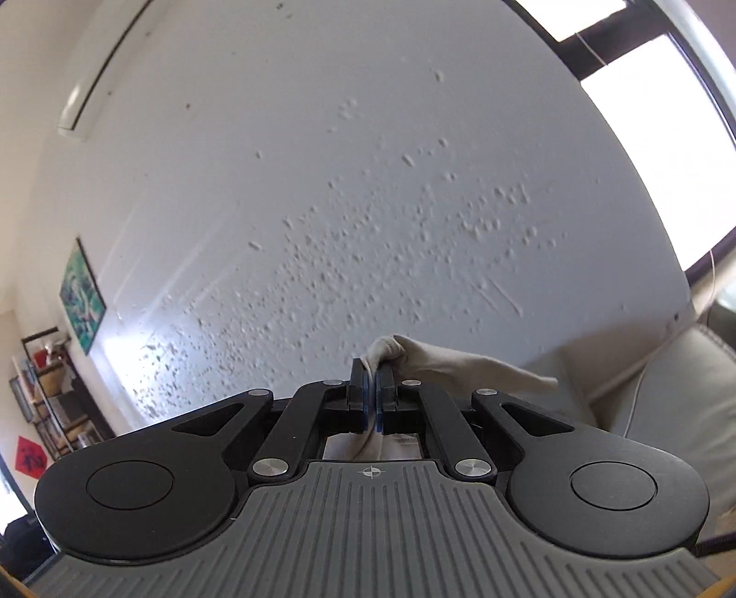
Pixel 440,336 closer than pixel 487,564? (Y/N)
N
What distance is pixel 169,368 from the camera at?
Approximately 103.2 centimetres.
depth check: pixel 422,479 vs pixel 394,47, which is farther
Pixel 394,47 sits farther back.
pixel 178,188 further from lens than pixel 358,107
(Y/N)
Y
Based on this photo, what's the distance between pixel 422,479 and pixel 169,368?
Best guess: 124.7 centimetres.
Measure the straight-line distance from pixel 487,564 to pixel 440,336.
70.1 centimetres or so.
